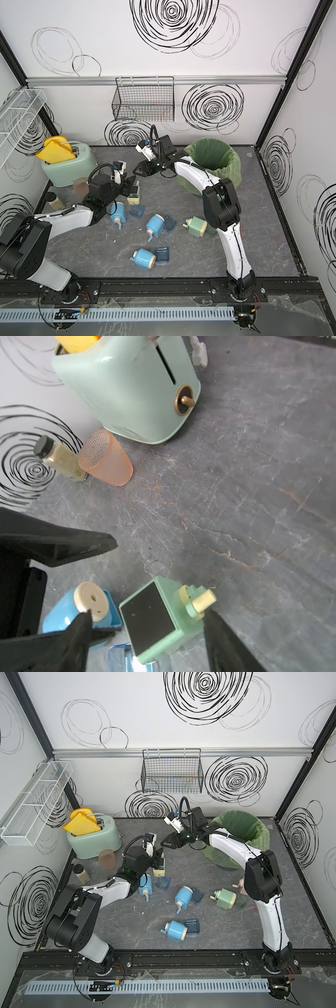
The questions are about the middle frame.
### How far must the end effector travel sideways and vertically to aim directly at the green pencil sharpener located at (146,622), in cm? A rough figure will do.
0 cm left and 8 cm down

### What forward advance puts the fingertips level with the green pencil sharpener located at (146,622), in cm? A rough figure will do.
5 cm

